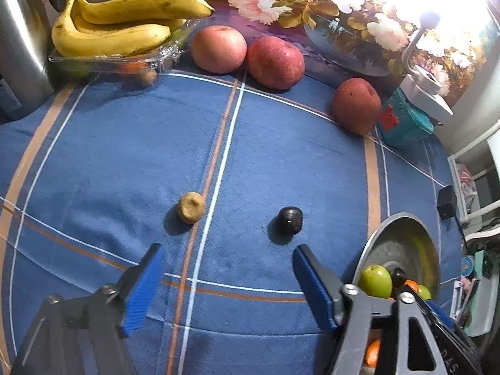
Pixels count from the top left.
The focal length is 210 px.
How far does the dark plum lie from the point of view of this shot?
Options: 0.05 m | 0.10 m | 0.18 m | 0.03 m
0.18 m
Which sits closer to the camera, the bowl or the tan fruit, in this frame?
Options: the bowl | the tan fruit
the tan fruit
